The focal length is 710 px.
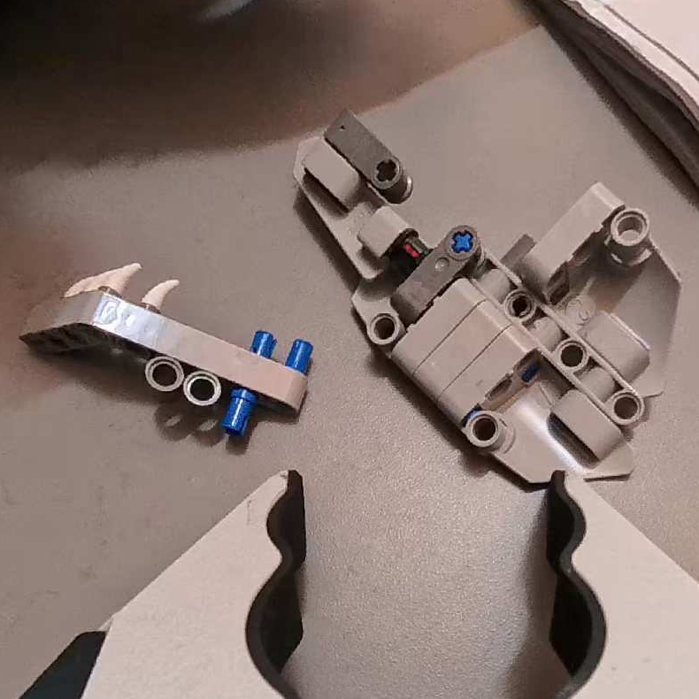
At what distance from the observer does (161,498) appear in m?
0.16

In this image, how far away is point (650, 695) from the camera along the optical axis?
0.235ft

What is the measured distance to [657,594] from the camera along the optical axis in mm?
88

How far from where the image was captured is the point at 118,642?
8.6 centimetres

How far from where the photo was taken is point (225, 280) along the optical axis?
185mm

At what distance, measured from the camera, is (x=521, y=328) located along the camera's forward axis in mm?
154

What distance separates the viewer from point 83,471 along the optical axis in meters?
0.16

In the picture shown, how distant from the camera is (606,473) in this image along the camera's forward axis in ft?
0.49

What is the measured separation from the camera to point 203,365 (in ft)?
0.52
